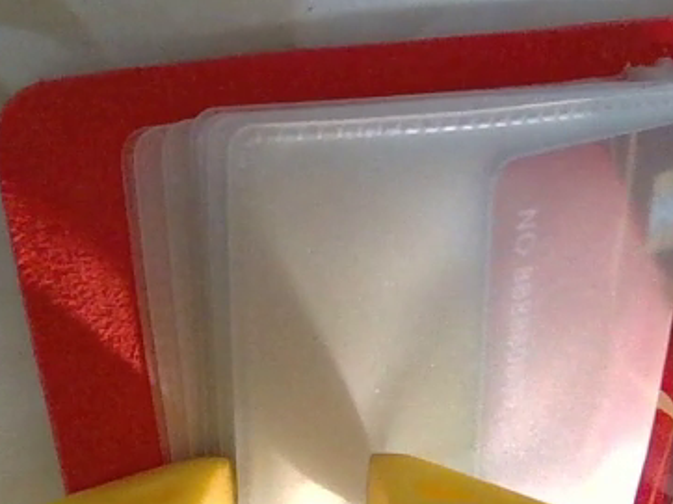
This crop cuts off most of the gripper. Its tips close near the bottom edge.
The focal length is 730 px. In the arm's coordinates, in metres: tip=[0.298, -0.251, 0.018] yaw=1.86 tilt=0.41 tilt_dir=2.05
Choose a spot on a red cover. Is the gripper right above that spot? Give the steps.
Red cover: at (62, 132)
Going straight down, the gripper lands at: (293, 489)
Gap right in the picture ≈ -0.023 m
Gap up in the picture ≈ 0.050 m
Picture right, in the arm's axes = (cos(yaw), sin(yaw)) = (cos(1.86), sin(1.86)) = (-0.285, 0.958)
Picture up, in the arm's axes = (-sin(yaw), cos(yaw)) = (-0.958, -0.285)
Move = gap right * picture right + gap up * picture up = -0.023 * (-0.285, 0.958) + 0.050 * (-0.958, -0.285) = (-0.041, -0.036) m
New position = tip + move = (0.298, -0.251) + (-0.041, -0.036) = (0.257, -0.287) m
Length of the move = sqrt((-0.041)^2 + (-0.036)^2) = 0.055 m
Lined up (within 0.02 m)? 0.055 >= 0.02, so no
